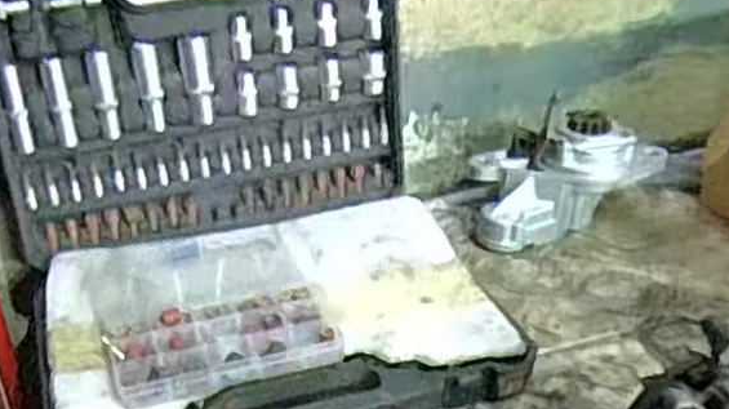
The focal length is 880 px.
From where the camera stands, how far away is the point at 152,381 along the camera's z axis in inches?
24.35

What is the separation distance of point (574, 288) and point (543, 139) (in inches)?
6.26

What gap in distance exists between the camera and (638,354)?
0.754 metres

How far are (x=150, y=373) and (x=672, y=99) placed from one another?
76.4 cm

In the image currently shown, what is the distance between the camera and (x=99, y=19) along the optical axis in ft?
2.540

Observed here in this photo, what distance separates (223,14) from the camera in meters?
0.814

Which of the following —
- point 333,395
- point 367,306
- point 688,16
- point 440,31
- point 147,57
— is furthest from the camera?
point 688,16

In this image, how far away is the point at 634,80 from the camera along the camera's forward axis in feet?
3.600

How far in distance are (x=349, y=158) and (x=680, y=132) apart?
0.470 meters

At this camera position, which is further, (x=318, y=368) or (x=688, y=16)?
(x=688, y=16)

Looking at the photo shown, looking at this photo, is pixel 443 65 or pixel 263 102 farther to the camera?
pixel 443 65

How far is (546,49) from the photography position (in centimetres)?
103.2

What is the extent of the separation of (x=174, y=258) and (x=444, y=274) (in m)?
0.241

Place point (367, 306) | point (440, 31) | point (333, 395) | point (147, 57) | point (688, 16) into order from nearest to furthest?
1. point (333, 395)
2. point (367, 306)
3. point (147, 57)
4. point (440, 31)
5. point (688, 16)

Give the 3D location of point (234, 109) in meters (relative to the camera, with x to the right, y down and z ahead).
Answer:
(-0.125, -0.090, 0.842)

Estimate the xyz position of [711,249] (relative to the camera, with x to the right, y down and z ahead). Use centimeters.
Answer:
(34.2, 4.7, 90.8)

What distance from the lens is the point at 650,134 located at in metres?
1.132

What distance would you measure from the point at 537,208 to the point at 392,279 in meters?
0.213

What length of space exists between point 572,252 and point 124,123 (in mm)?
459

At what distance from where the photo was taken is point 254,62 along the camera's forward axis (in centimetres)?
83.5

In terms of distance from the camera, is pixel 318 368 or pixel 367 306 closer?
pixel 318 368

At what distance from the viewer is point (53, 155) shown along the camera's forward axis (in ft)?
2.598

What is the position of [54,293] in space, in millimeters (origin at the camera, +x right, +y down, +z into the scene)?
(-268, 77, 738)
